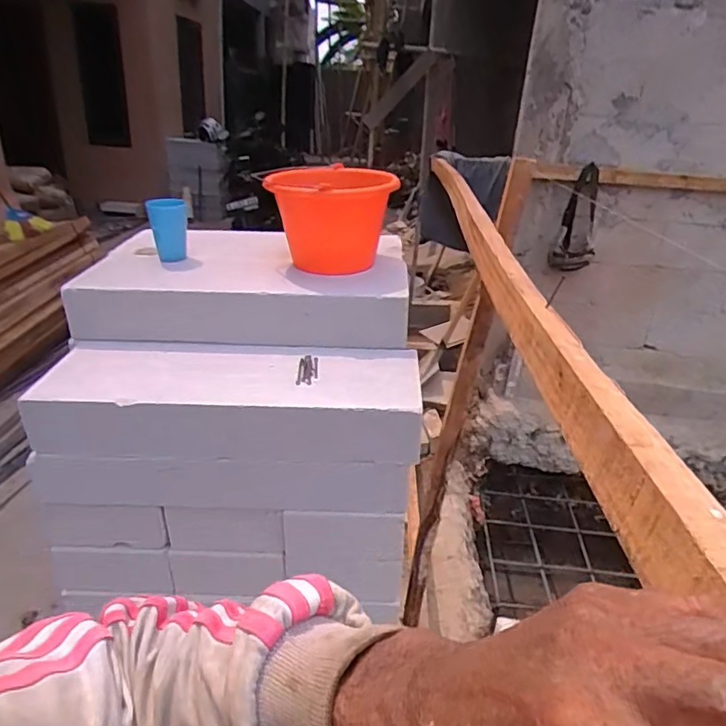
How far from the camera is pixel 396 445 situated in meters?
0.846

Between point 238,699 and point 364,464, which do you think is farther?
point 364,464

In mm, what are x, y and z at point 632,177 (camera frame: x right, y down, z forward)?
(1241, -853, 2585)

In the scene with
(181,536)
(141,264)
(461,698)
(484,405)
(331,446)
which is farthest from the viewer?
(484,405)

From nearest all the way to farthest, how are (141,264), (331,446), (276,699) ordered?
1. (276,699)
2. (331,446)
3. (141,264)

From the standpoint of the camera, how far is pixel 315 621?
0.942 ft

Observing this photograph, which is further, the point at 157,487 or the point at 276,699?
the point at 157,487

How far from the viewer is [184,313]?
0.967 metres

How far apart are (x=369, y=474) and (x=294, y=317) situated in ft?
0.988

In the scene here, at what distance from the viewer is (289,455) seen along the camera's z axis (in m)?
0.860

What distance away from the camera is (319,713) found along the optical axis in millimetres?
224

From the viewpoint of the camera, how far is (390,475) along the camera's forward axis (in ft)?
2.859

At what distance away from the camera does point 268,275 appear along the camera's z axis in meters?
1.043

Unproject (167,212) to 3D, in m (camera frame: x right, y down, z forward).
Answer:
(-0.366, -0.282, 1.050)

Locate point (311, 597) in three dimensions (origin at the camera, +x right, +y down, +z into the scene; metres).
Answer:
(-0.026, 0.121, 0.290)

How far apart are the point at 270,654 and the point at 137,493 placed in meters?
0.718

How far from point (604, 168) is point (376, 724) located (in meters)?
2.851

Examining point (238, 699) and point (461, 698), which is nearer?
point (461, 698)

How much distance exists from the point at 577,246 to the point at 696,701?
2849 millimetres

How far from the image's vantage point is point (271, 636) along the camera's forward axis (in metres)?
0.269

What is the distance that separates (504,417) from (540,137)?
135.2 centimetres

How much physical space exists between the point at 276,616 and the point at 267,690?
0.104 feet

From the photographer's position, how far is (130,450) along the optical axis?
861 millimetres
